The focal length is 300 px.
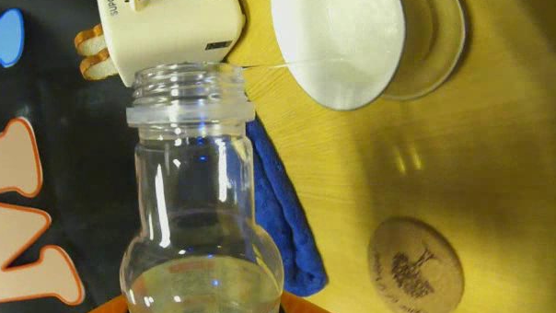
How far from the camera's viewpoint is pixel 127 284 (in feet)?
0.28

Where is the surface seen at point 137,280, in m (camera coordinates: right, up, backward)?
(-0.045, -0.048, -0.082)

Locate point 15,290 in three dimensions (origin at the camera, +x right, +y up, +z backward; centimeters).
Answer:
(-45.1, -27.9, -31.3)

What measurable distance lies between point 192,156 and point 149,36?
0.25m

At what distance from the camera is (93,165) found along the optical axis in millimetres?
413

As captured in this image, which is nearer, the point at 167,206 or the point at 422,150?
the point at 167,206

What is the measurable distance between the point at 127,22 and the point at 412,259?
342 mm

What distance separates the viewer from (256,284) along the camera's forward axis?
0.293 ft

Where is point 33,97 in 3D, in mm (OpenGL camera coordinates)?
(-411, 127, -369)

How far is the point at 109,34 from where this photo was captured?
23.4 cm

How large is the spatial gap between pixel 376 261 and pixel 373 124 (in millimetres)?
127

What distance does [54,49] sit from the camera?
15.18 inches

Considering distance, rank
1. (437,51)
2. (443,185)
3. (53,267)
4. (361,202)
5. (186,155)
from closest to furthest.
(186,155) < (437,51) < (443,185) < (361,202) < (53,267)

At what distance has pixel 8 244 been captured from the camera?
32.2 cm

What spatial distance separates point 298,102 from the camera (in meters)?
0.29

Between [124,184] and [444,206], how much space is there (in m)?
0.45

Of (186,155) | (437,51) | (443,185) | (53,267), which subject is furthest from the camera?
(53,267)

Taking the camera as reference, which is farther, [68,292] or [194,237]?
[68,292]

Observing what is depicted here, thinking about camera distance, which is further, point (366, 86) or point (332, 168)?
point (332, 168)

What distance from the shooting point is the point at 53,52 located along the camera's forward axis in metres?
0.39

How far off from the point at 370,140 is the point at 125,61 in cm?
26.0

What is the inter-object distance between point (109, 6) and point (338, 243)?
35.9 centimetres

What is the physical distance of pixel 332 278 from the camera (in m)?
0.31
